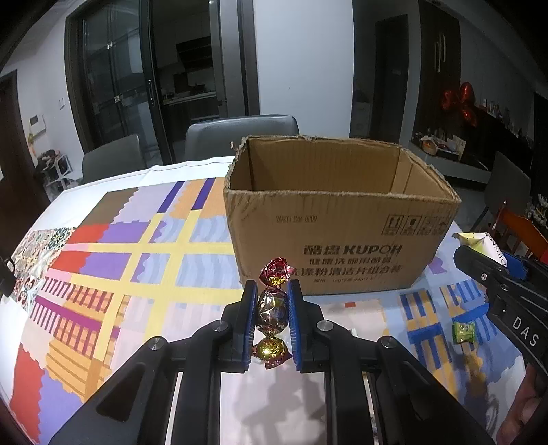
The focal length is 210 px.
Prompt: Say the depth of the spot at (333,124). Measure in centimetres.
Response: 120.4 centimetres

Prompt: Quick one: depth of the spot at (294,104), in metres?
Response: 1.121 metres

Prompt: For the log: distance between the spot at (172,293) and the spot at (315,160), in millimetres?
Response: 272 millimetres

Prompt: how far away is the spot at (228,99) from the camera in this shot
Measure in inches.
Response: 49.7 inches

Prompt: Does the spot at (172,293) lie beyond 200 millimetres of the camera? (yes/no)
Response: Yes

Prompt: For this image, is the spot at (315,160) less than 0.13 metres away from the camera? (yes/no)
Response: No

